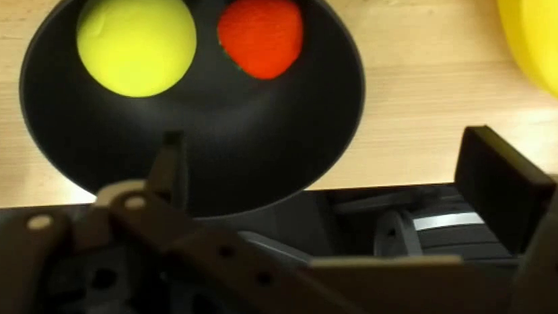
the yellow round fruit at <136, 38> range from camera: 0.22 m
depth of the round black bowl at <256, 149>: 0.32 m
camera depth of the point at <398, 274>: 0.09 m
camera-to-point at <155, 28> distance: 0.22 m
